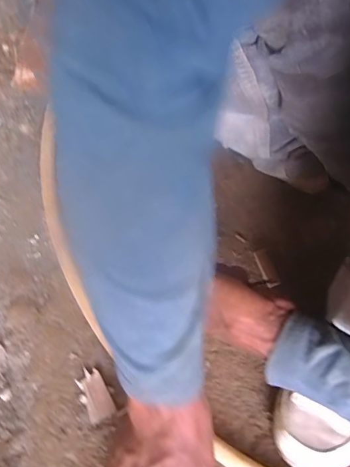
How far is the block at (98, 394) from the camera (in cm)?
45.2
